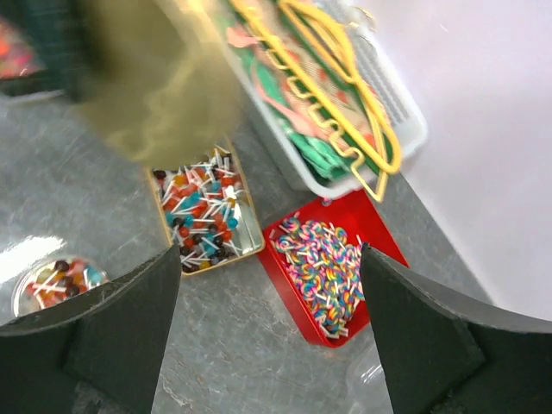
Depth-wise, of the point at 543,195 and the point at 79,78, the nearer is the point at 79,78.
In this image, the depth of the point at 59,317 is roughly 3 in.
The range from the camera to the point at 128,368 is 4 in.
